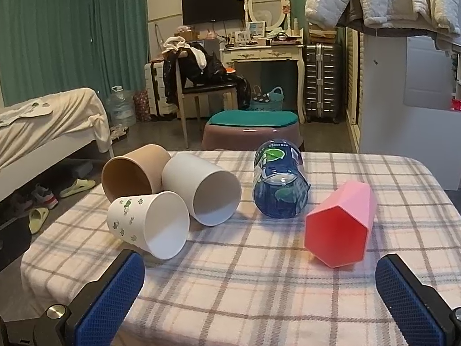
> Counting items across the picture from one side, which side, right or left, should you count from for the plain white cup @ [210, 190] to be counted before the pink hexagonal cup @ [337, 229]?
left
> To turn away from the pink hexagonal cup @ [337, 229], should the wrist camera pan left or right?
left
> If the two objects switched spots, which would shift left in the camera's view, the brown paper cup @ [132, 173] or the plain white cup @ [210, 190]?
the plain white cup
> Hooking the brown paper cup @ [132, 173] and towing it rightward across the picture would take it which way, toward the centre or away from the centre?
toward the centre
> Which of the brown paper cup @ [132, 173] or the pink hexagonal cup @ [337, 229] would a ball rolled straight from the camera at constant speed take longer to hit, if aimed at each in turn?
the brown paper cup
